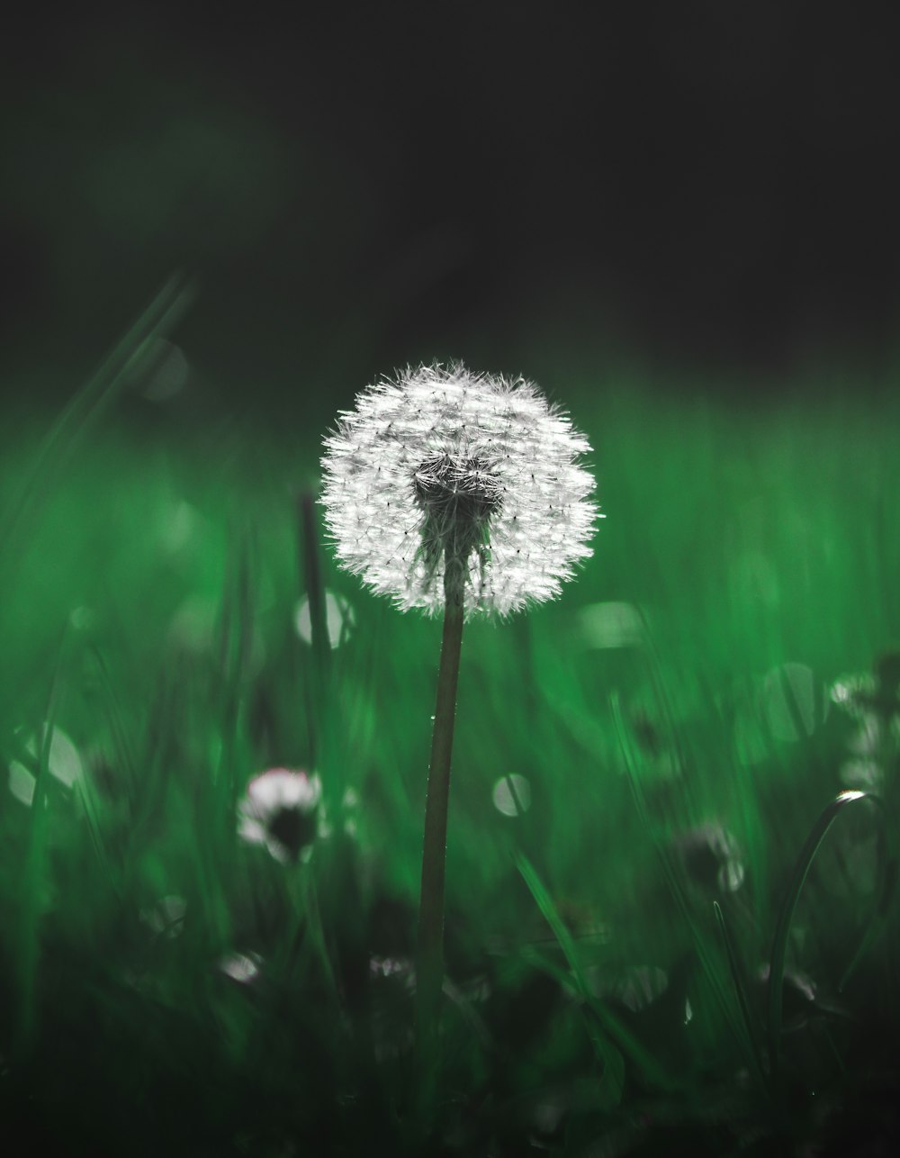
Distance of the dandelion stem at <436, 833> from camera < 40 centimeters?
yes
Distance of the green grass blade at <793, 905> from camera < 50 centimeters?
yes
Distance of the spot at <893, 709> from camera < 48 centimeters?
yes
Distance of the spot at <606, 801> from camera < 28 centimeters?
no
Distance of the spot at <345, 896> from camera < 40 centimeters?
yes
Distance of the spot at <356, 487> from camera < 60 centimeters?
yes
